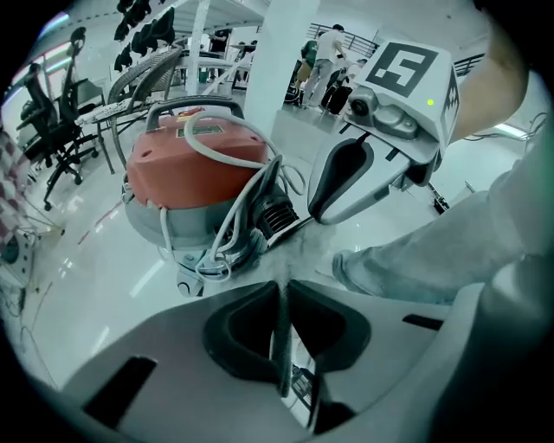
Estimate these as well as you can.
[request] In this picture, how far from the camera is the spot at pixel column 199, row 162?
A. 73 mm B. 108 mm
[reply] B. 108 mm
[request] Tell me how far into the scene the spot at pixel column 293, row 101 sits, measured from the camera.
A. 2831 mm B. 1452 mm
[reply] B. 1452 mm
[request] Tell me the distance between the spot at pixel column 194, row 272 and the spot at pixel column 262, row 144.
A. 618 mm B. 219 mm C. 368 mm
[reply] C. 368 mm
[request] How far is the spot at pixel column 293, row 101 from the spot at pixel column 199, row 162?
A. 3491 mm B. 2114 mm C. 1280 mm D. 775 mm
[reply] B. 2114 mm
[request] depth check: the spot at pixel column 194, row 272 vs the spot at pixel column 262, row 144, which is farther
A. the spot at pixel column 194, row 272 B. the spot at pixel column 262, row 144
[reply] A. the spot at pixel column 194, row 272
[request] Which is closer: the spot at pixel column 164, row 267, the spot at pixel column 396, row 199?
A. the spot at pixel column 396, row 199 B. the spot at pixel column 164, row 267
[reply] B. the spot at pixel column 164, row 267
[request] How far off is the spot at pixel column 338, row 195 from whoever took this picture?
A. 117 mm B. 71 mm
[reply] A. 117 mm
